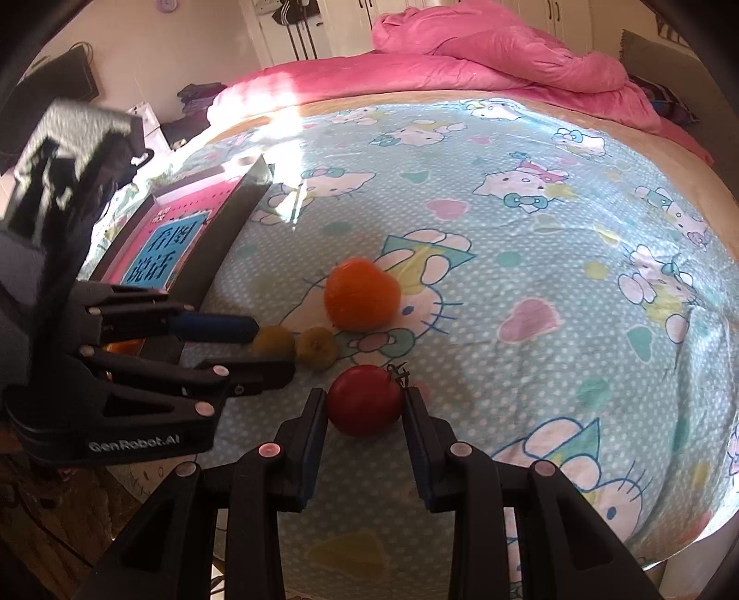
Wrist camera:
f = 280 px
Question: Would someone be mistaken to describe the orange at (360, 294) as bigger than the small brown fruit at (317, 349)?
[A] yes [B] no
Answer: [B] no

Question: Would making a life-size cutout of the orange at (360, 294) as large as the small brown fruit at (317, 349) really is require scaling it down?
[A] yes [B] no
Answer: [A] yes

